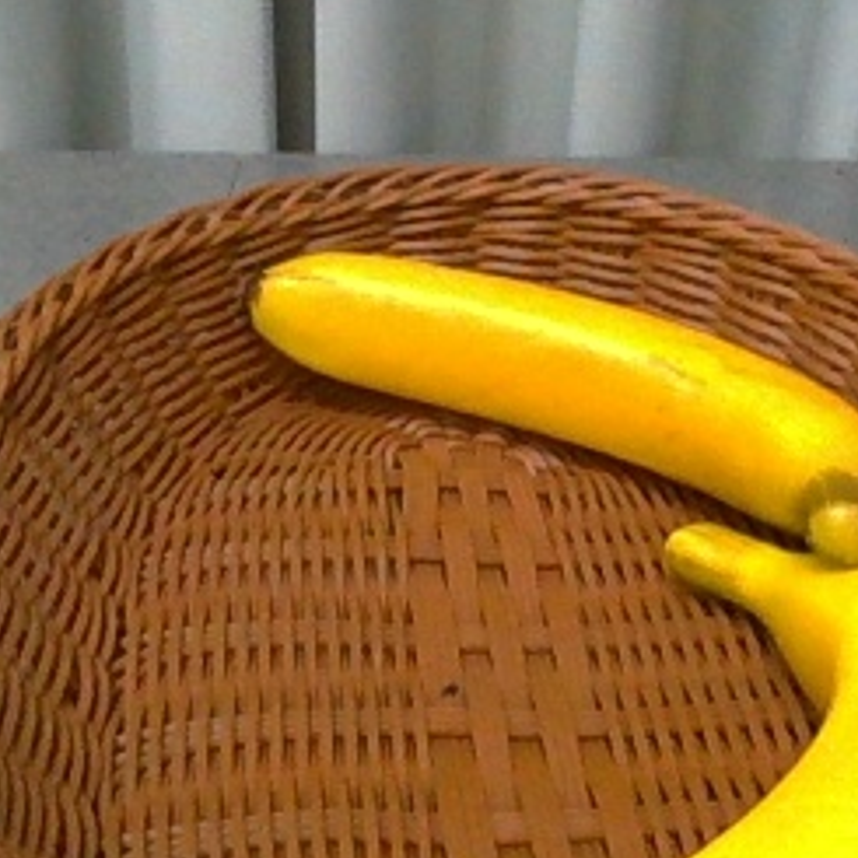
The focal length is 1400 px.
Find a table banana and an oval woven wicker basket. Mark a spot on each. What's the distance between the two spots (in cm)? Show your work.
Table banana: at (628, 383), depth ≈ 36.4 cm
Oval woven wicker basket: at (309, 698), depth ≈ 31.2 cm
Difference in the image plane ≈ 10.9 cm
Depth difference = 36.4 - 31.2 = 5.2 cm
Total distance = sqrt(difference in the image plane^2 + depth difference^2) = sqrt(10.9^2 + 5.2^2) = 12.1 cm
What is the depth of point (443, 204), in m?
0.424
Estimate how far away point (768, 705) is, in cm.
30.7
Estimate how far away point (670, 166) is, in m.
0.641
